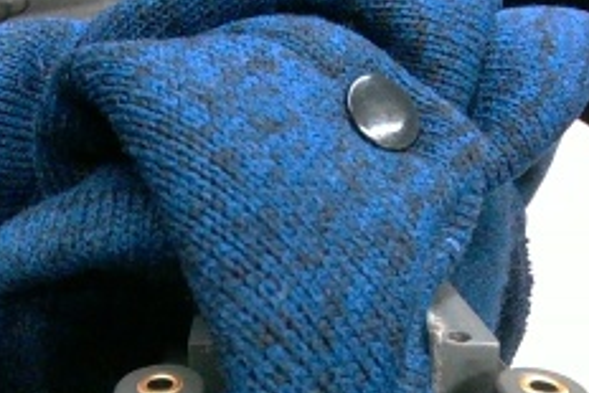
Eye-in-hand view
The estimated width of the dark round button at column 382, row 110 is 1 cm.
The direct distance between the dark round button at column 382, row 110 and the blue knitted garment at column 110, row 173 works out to 4 cm.
